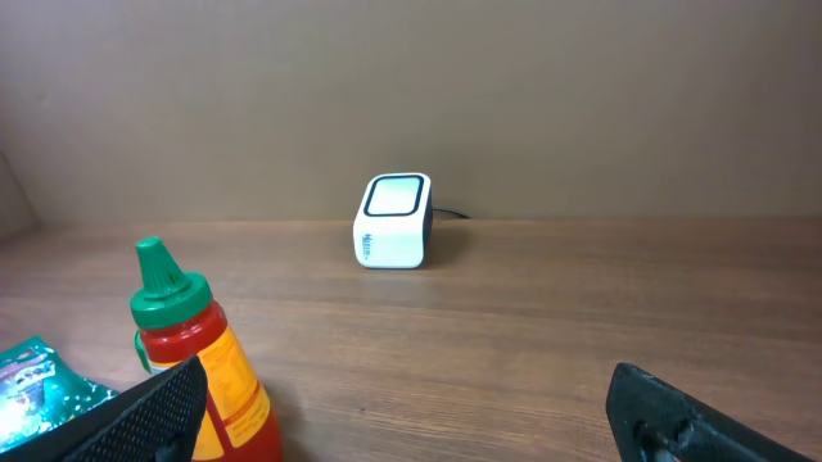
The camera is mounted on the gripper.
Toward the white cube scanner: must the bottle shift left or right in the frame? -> right
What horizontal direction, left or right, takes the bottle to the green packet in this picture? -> left
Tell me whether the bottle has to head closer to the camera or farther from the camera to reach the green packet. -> farther
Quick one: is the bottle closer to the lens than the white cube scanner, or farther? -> closer
